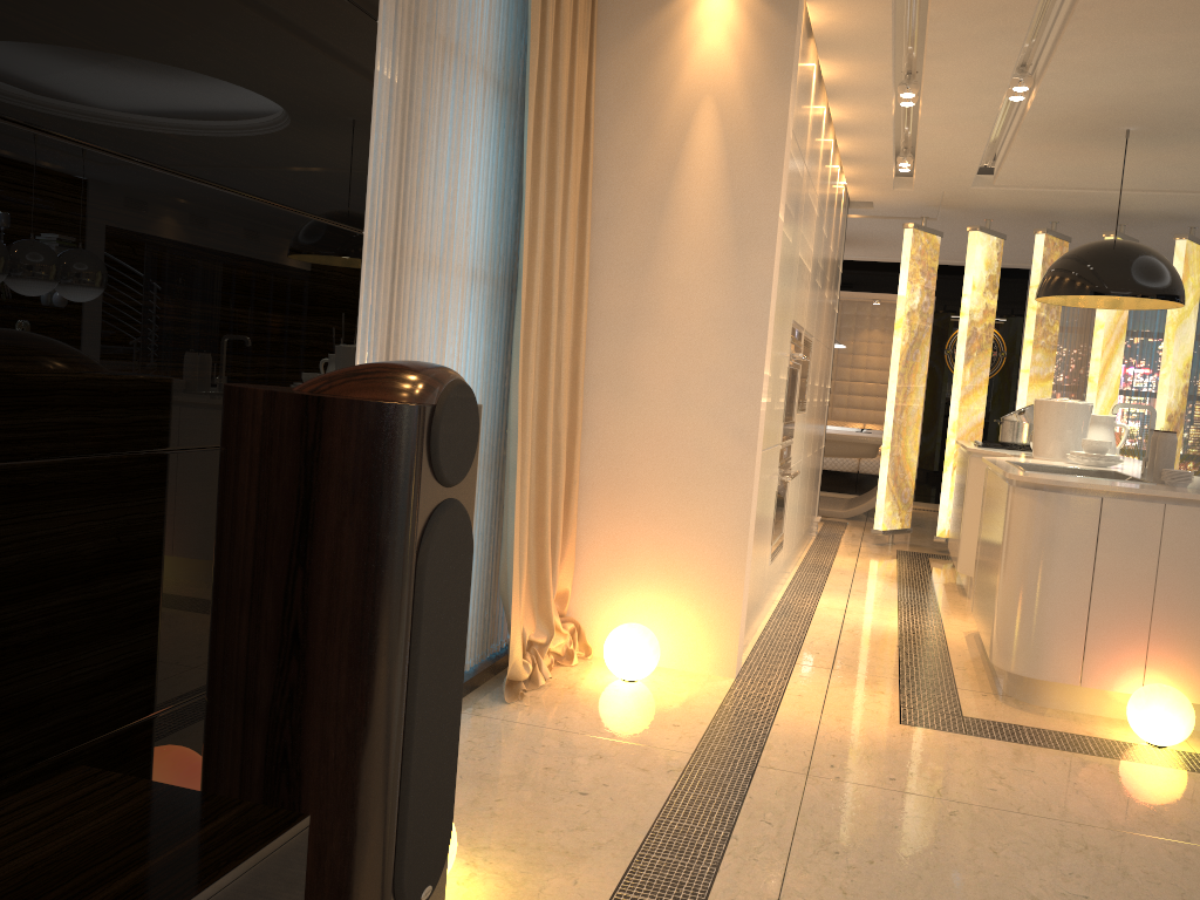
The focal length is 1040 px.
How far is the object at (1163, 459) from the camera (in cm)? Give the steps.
Endpoints: (1162, 430), (1160, 482)
Actual span ~ 20.6 cm
Span in pixels = sqrt((1162 - 1160)**2 + (482 - 430)**2) = 52 px
Distance from the camera = focal length * actual span / span in pixels = 1040 * 20.6 / 52 = 412.0 cm
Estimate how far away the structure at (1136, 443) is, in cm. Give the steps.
Endpoints: (1142, 403), (1142, 476)
Actual span ~ 30.6 cm
Span in pixels = 476 - 403 = 73 px
Distance from the camera = focal length * actual span / span in pixels = 1040 * 30.6 / 73 = 435.9 cm
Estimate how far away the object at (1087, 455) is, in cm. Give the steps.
Endpoints: (1067, 455), (1120, 456)
Actual span ~ 26.5 cm
Span in pixels = sqrt((1120 - 1067)**2 + (456 - 455)**2) = 53 px
Distance from the camera = focal length * actual span / span in pixels = 1040 * 26.5 / 53 = 520.0 cm
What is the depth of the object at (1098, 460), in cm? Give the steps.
Endpoints: (1066, 457), (1123, 462)
Actual span ~ 28.2 cm
Span in pixels = sqrt((1123 - 1066)**2 + (462 - 457)**2) = 57 px
Distance from the camera = focal length * actual span / span in pixels = 1040 * 28.2 / 57 = 514.5 cm
